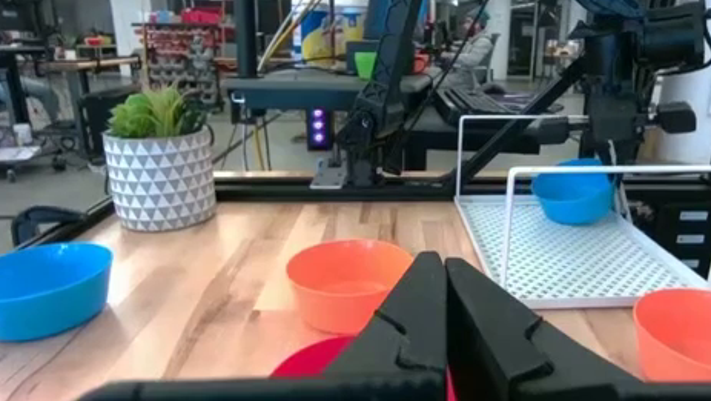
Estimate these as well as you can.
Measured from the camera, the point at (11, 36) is 4016 mm away.
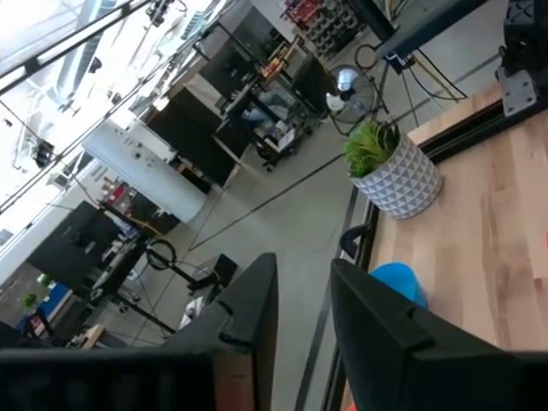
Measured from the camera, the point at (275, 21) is 5235 mm away.
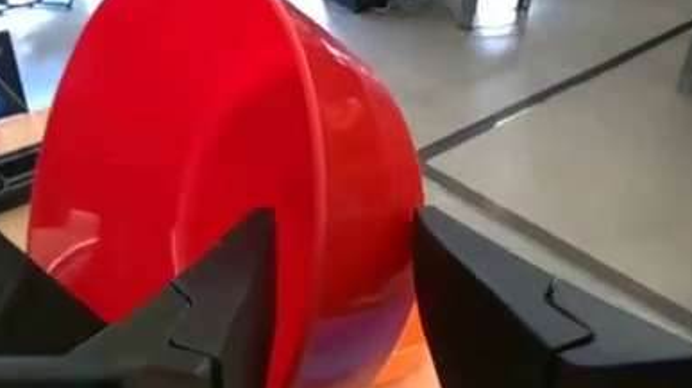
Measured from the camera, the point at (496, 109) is 2513 mm away.
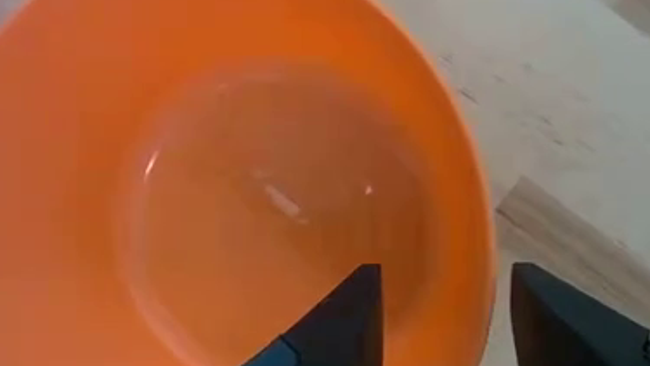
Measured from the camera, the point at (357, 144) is 145 mm away.
